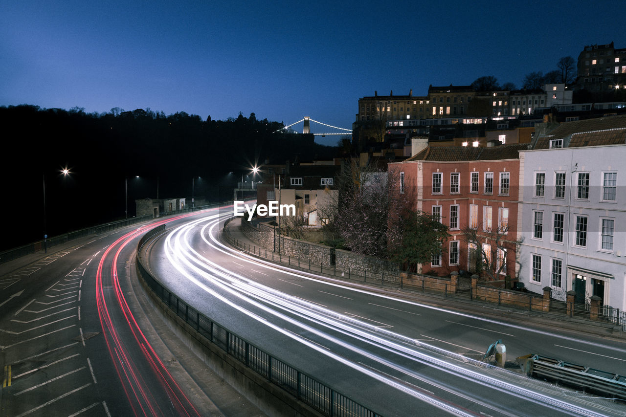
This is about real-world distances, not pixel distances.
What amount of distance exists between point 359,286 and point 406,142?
148ft

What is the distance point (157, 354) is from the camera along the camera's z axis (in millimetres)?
16281

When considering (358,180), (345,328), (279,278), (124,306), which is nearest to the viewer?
(345,328)

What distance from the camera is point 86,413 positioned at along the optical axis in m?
12.0

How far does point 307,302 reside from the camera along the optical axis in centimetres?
2258

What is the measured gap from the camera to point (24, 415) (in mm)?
11961

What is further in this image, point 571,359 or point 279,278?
point 279,278

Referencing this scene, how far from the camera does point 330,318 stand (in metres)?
19.5

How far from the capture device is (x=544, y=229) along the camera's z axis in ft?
82.8

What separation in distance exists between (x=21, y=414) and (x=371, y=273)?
856 inches

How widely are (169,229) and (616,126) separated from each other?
2138 inches

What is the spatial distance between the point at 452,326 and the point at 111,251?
38.4 m

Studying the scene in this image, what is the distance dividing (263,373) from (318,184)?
42.8m

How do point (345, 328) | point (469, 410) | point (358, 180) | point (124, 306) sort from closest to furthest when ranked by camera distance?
point (469, 410)
point (345, 328)
point (124, 306)
point (358, 180)

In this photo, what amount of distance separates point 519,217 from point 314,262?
17.2m

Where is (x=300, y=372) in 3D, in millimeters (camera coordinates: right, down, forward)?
(-351, 4619, 10656)

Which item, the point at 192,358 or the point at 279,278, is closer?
the point at 192,358

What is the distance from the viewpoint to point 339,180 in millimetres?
46656

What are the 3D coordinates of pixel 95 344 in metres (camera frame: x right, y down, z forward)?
(-9.97, 6.24, 17.34)

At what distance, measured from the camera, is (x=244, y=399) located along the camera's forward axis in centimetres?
1264

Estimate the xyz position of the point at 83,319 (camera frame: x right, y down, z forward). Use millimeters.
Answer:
(-12692, 6149, 21000)

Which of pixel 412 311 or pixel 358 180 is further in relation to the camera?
pixel 358 180

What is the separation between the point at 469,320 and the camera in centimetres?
1923
